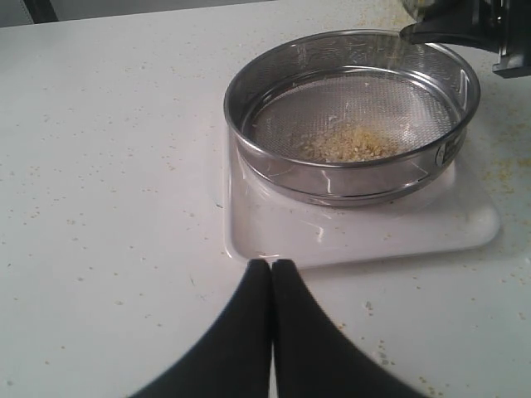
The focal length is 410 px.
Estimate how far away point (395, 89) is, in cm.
41.7
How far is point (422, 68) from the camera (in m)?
0.394
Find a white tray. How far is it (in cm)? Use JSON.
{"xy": [348, 237], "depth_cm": 29.7}
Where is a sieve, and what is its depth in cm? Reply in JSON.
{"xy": [348, 177], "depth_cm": 28.0}
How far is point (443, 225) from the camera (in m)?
0.299
